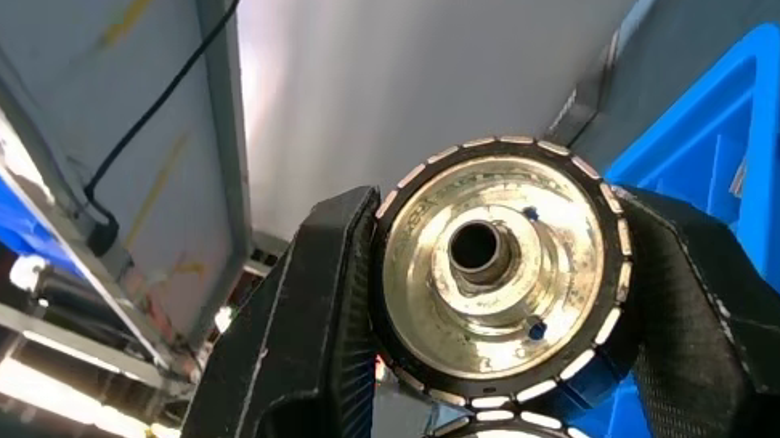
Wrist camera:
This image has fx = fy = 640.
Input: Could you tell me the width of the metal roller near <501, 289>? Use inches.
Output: about 1.4 in
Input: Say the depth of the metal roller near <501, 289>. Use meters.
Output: about 0.083 m
